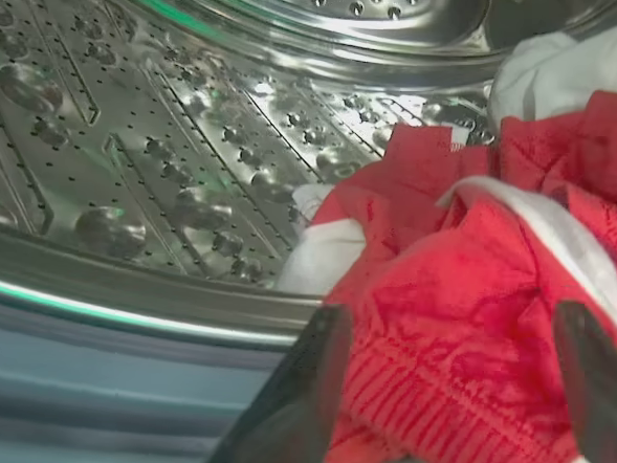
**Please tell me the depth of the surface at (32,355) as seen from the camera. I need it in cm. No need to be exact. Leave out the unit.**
16

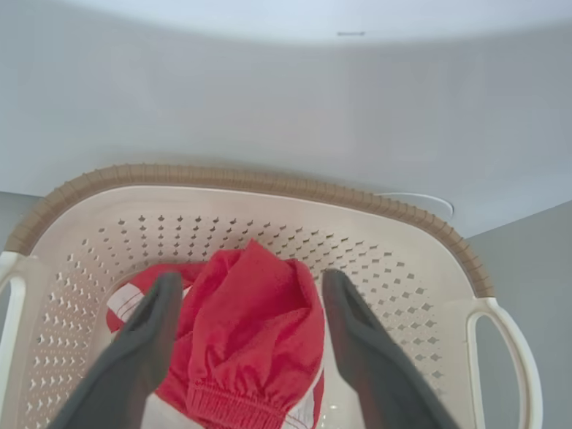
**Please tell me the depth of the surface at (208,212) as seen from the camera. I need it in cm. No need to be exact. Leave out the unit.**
24

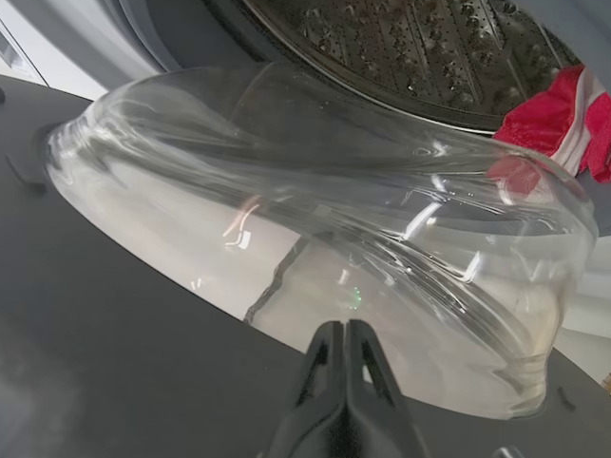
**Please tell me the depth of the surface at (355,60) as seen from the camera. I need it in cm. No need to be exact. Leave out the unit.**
42

